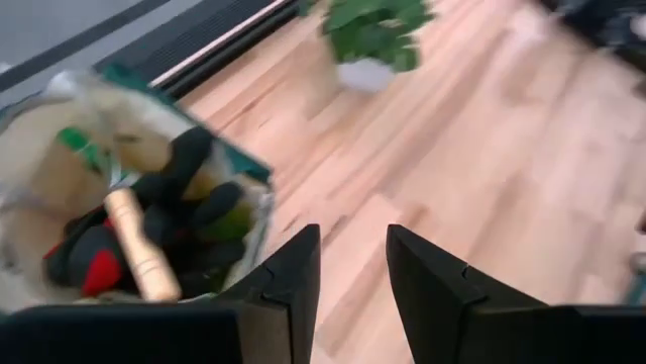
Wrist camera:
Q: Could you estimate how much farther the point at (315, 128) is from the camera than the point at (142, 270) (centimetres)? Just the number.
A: 22.2
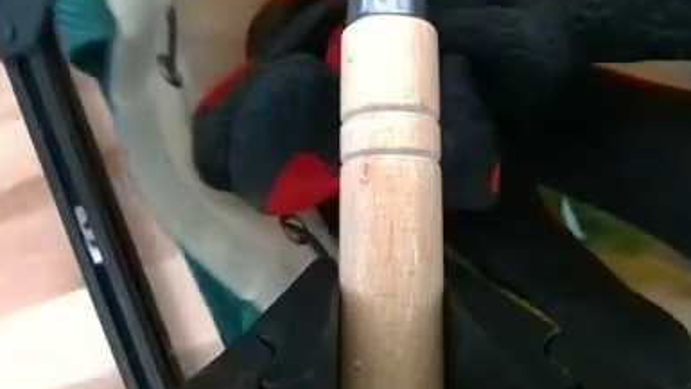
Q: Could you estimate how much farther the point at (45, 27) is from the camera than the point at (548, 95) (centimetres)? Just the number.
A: 14.6
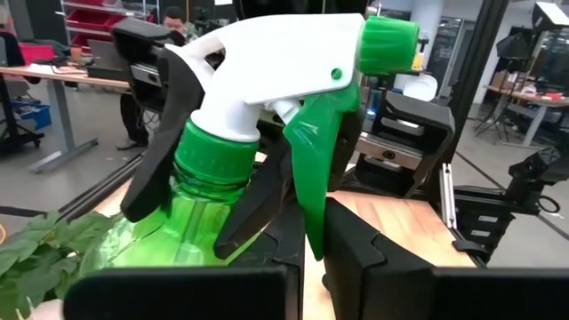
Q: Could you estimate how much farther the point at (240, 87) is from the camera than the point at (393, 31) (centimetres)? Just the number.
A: 2.1
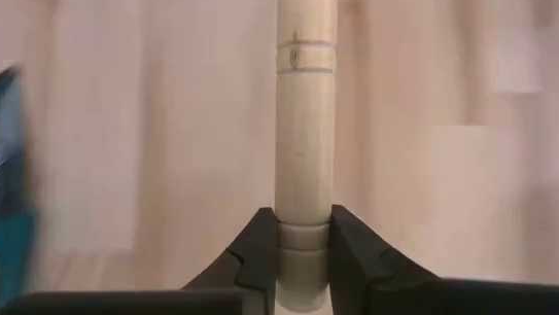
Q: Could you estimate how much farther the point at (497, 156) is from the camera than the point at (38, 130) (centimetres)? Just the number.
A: 6.5
